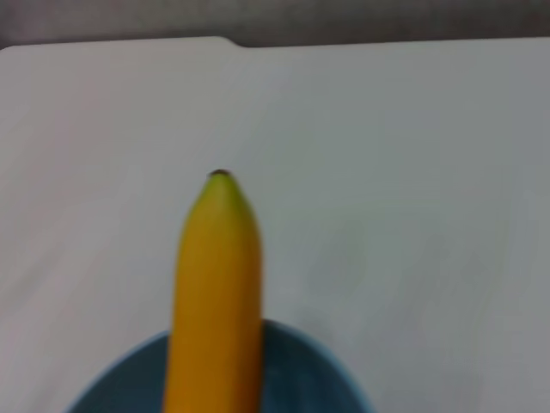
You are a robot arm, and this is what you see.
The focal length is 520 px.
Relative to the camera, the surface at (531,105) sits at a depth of 37 cm.
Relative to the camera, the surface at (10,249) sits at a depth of 39 cm.
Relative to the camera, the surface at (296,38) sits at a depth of 54 cm.
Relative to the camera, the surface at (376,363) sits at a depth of 28 cm.
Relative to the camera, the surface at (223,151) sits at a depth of 42 cm.
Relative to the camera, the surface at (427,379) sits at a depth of 27 cm.
